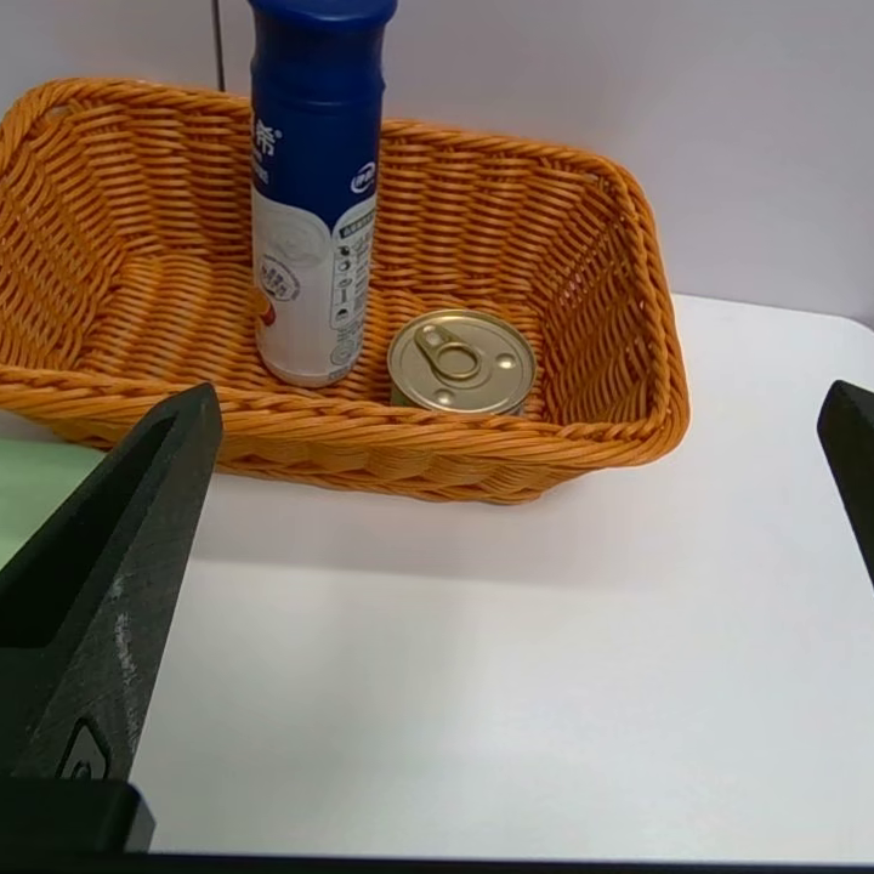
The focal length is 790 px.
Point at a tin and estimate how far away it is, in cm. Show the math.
Position in the image: (461, 356)
Edge pixels: (389, 355), (535, 367)
Size in the image = sqrt((535 - 389)^2 + (367 - 355)^2) = 146 px
Physical size: about 6.6 cm
Depth = focal length * physical size / size in the image = 790 * 6.6 / 146 = 35.7 cm
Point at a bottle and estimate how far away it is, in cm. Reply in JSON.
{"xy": [316, 71], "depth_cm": 25.5}
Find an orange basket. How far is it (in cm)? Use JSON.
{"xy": [73, 299], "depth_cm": 37.2}
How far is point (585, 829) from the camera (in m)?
0.293
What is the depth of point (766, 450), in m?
0.431
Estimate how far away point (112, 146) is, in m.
0.383
